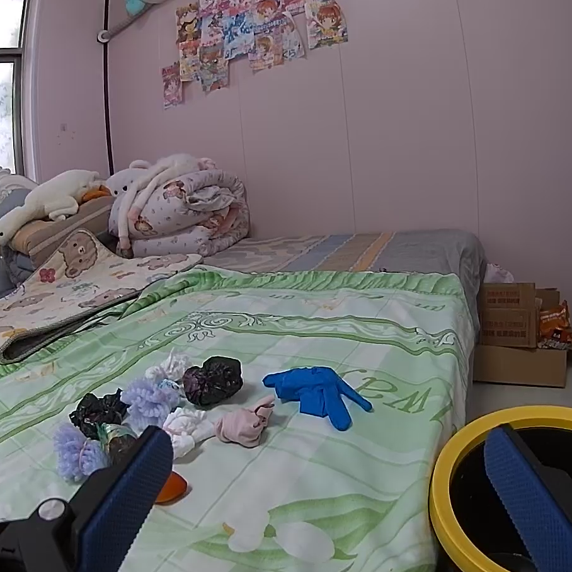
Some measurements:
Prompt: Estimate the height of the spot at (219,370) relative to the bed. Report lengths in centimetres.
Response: It's 4.7 cm up.

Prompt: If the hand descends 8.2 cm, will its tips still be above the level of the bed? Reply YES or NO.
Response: YES

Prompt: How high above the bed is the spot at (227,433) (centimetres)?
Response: Its height is 1.7 cm.

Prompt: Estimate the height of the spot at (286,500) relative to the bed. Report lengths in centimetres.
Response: It's 0.0 cm up.

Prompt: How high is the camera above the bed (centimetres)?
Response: The camera is at 26.3 cm.

